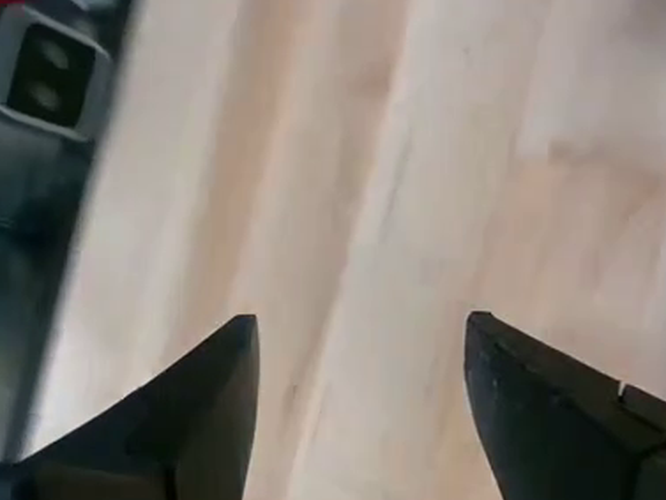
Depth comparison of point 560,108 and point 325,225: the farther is point 325,225.
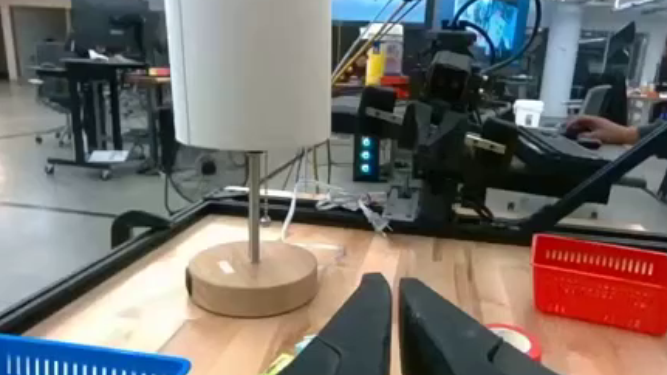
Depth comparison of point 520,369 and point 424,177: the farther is point 424,177.
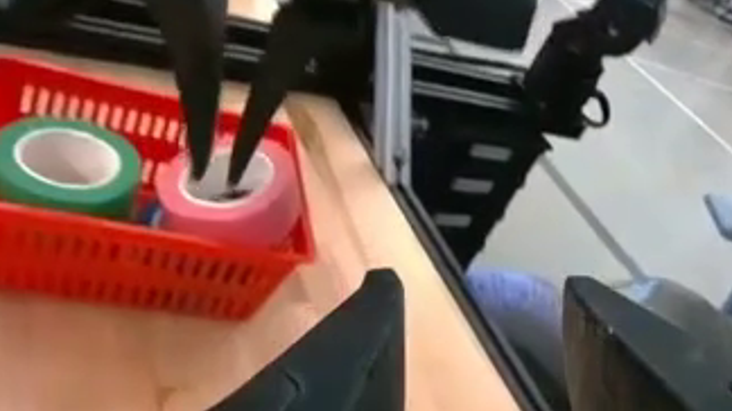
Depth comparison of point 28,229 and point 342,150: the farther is point 342,150.
